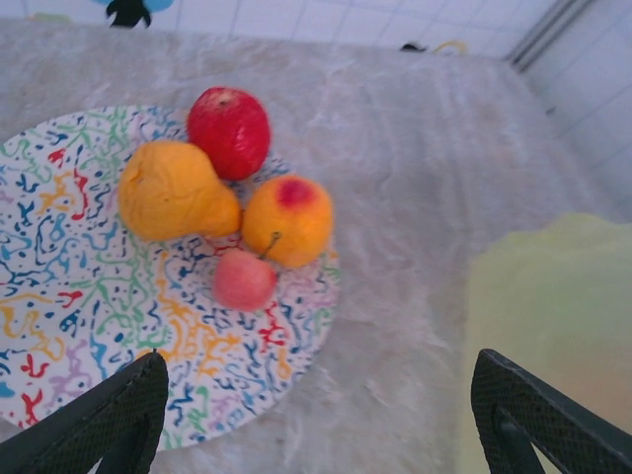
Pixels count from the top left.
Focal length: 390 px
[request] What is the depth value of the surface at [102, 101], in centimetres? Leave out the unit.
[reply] 31.5
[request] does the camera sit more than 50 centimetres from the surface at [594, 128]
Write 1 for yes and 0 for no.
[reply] 1
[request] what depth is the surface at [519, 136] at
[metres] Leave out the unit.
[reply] 0.539
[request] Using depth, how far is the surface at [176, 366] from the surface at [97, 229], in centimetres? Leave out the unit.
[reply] 10.7
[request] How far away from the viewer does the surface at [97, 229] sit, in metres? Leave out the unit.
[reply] 0.260
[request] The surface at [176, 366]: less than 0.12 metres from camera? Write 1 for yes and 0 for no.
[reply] 0
